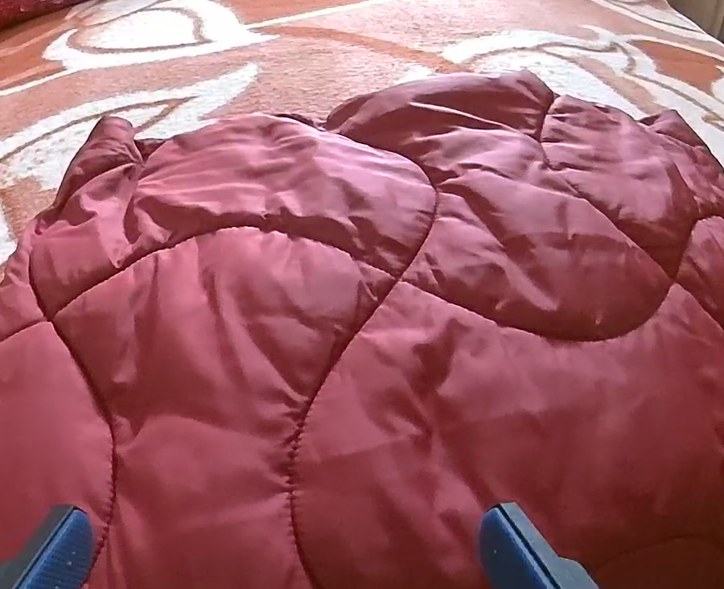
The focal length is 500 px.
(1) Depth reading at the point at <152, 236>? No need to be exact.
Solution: ~0.20 metres
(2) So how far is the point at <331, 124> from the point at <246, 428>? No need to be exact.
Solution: ~0.20 metres
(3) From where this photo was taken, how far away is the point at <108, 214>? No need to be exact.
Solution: ~0.21 metres
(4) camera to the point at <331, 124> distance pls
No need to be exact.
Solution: ~0.28 metres
